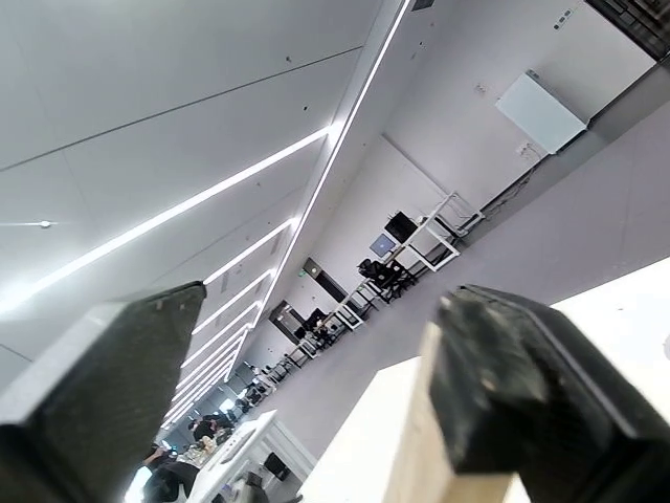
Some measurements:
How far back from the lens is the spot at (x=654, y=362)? approx. 25.6 centimetres
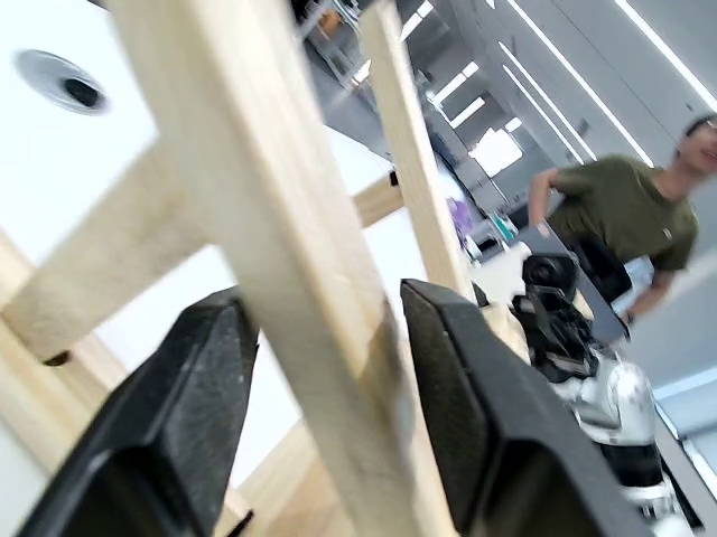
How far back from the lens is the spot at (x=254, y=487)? approx. 18.3 centimetres
